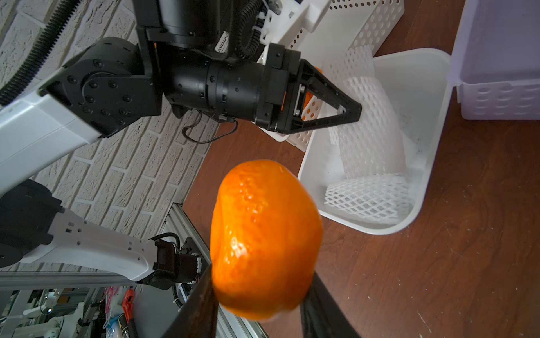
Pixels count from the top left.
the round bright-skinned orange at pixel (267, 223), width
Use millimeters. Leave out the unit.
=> 46
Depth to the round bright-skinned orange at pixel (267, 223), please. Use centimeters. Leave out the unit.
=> 7.1
